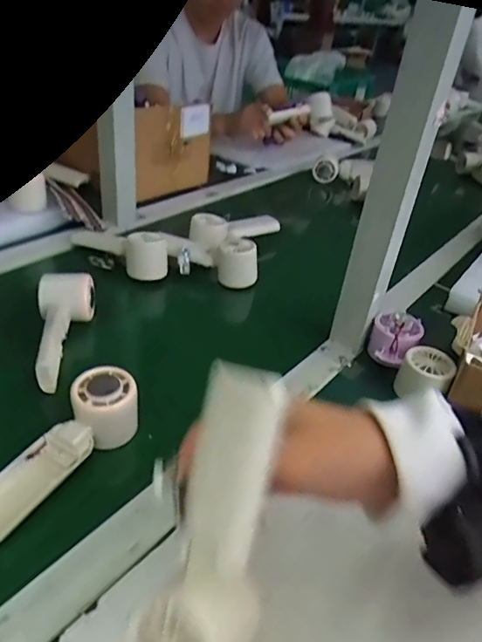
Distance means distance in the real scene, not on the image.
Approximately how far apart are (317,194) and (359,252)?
61.5cm

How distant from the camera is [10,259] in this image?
2.303 ft

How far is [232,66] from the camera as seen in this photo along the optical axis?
132.4 cm

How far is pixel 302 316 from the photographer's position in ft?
4.451

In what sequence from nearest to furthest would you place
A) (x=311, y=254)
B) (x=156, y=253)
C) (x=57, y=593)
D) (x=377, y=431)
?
(x=377, y=431)
(x=57, y=593)
(x=156, y=253)
(x=311, y=254)

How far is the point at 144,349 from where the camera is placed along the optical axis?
810 mm

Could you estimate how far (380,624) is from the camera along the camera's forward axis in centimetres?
32.8

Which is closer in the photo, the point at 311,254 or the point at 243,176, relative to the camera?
the point at 243,176

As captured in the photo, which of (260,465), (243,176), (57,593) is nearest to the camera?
(260,465)

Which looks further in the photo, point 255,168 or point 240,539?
point 255,168

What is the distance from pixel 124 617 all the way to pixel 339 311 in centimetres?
38.6

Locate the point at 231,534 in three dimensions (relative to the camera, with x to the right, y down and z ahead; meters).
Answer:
(-0.005, 0.109, 0.253)

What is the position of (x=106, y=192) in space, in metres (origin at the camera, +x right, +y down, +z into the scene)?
(-0.212, -0.203, 0.776)

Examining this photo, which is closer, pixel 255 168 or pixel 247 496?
pixel 247 496

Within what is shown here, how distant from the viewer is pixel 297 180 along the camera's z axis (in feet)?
3.664

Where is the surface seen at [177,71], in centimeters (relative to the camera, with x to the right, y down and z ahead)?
(-16.3, -64.0, 126.6)

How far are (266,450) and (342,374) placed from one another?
0.340m

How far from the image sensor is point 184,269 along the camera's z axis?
2.294ft

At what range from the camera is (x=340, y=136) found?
1.302 m

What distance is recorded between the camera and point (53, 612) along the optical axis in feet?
1.077

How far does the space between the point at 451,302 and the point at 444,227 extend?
64.1 cm

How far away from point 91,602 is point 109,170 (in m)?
0.599

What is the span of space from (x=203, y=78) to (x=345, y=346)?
1010 millimetres
